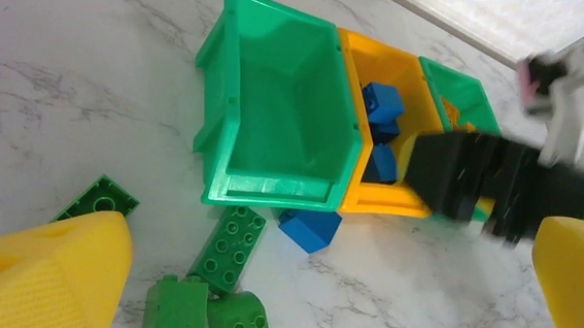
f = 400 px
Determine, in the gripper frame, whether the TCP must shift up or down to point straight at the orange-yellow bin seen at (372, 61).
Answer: Down
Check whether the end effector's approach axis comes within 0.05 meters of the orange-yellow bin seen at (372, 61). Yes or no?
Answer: No
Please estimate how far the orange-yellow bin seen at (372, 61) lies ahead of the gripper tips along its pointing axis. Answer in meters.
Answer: 0.347 meters
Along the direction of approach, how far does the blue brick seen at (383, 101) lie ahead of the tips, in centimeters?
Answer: 29.8 centimeters
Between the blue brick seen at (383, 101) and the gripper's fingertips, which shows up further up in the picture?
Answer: The blue brick seen at (383, 101)
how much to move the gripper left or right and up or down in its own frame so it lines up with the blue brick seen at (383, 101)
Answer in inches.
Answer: 2.0 inches right; 4.9 inches down
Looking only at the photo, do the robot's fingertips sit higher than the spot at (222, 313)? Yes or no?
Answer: Yes
